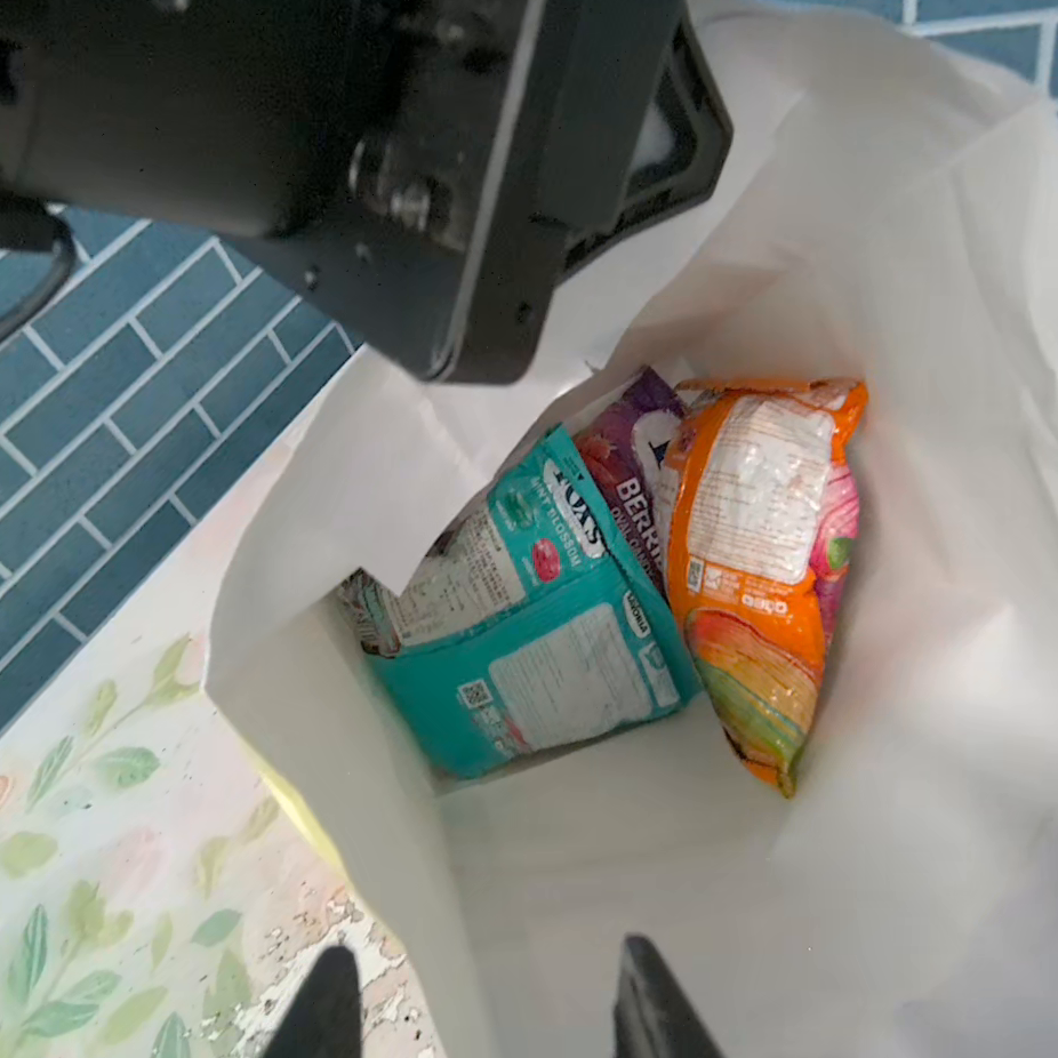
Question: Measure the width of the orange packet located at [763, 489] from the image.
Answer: Around 5.3 centimeters.

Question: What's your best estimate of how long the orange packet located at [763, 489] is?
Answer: Around 12.0 centimeters.

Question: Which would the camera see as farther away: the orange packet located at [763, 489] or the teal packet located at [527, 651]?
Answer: The teal packet.

